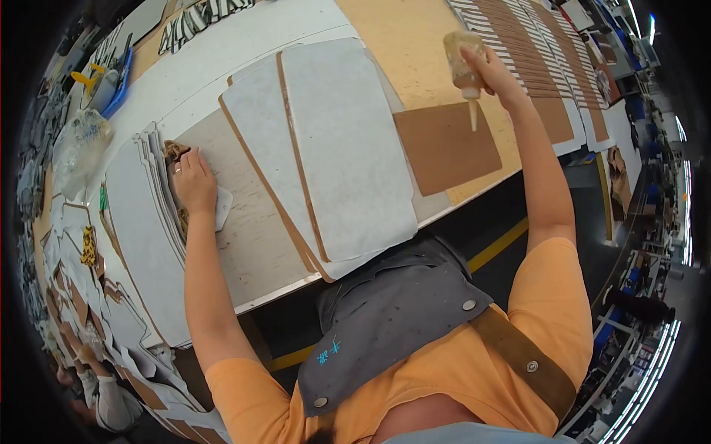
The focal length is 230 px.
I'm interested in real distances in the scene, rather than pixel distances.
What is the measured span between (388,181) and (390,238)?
0.097 m

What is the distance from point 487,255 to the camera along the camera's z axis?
3.794 ft

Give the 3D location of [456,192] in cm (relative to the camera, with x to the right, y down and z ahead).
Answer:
(18.1, -4.2, 40.8)

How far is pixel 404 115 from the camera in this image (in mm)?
386

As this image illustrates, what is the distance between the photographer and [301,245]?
1.225 ft

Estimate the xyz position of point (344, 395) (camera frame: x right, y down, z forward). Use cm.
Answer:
(-1.6, 17.7, 17.1)

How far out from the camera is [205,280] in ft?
0.834

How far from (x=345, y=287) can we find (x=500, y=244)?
110.2 cm

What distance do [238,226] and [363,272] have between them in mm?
253

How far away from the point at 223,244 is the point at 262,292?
0.113 m

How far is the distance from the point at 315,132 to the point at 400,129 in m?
0.151

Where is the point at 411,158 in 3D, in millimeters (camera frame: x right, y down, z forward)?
(90, -99, 391)

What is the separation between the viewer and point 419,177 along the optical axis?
0.394 m

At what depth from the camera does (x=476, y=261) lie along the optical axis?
3.838 ft

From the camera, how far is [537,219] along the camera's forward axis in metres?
0.269

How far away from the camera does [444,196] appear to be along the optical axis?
40.0 centimetres

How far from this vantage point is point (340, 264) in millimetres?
377
